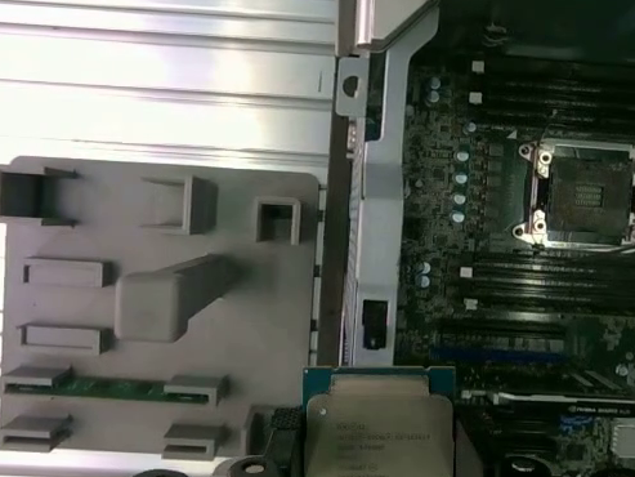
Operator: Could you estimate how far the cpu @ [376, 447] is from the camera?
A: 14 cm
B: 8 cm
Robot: A
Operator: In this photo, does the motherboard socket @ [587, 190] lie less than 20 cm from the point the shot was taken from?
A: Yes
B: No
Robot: B
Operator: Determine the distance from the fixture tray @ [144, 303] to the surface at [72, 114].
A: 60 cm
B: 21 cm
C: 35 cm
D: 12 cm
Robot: B
